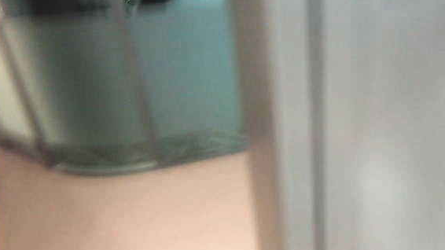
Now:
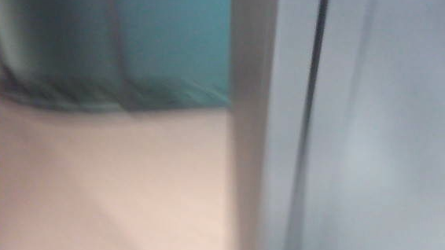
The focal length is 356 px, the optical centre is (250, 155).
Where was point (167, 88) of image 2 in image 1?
[195, 139]
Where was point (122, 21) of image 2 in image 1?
[149, 86]
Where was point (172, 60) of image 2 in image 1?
[197, 113]
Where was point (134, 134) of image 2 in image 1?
[170, 188]
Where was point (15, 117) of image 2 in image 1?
[61, 184]
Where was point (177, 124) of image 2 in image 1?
[208, 172]
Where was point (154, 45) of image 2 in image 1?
[180, 102]
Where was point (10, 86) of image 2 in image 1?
[54, 157]
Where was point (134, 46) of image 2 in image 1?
[162, 107]
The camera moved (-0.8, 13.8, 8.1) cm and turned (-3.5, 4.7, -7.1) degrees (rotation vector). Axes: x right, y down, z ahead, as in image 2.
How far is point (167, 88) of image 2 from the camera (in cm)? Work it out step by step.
Match in image 1: (195, 139)
Lens distortion: small
With the camera's turn undone = (195, 139) rotated by (3.5, -4.7, 7.1) degrees = (168, 108)
Parallax in y = 108 - 88 = 20 px
Pixels from centre = 108 - 155 = -47 px
Depth = (focal length · move down - pixels from centre · move ahead) / parallax = (356 · 13.8 - (-47) · 8.1) / 20 = (4912.8 - (-380.7)) / 20 = 5293.5 / 20 = 264.7 cm
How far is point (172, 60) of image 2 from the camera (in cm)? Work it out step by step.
Match in image 1: (197, 113)
Lens distortion: small
With the camera's turn undone = (197, 113) rotated by (3.5, -4.7, 7.1) degrees = (173, 82)
Parallax in y = 82 - 60 = 22 px
Pixels from centre = 82 - 155 = -73 px
Depth = (focal length · move down - pixels from centre · move ahead) / parallax = (356 · 13.8 - (-73) · 8.1) / 22 = (4912.8 - (-591.3)) / 22 = 5504.1 / 22 = 250.2 cm
